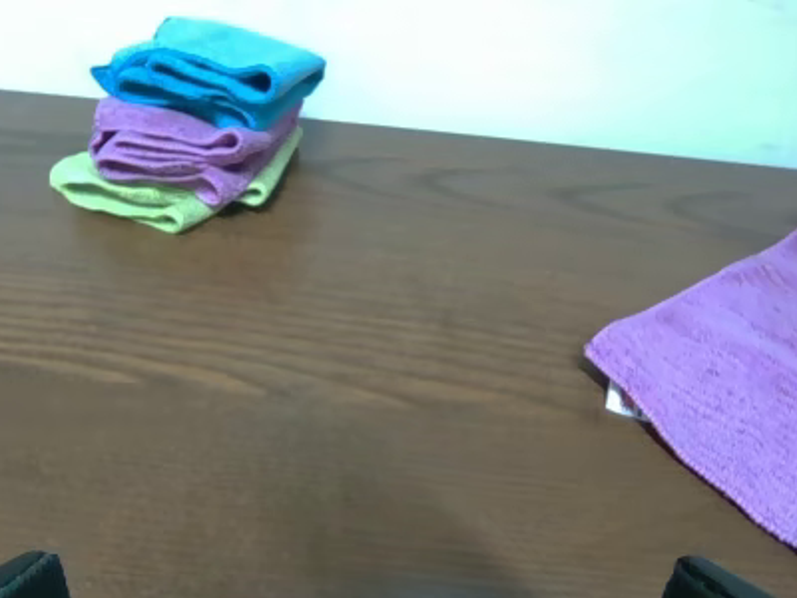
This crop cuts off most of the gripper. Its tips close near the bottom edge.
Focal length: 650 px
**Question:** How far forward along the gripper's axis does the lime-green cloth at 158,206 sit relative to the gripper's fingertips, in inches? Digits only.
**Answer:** 13.9

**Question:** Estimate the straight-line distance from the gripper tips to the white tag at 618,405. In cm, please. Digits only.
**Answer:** 28.4

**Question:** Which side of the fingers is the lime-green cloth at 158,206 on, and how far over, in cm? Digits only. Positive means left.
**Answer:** 13.2

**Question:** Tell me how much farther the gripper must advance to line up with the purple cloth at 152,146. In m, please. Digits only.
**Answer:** 0.356

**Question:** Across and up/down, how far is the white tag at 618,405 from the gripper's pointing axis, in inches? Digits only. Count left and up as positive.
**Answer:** (-5.4, -4.0)

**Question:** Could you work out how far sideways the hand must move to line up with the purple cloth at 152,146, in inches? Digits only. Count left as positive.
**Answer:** 5.2

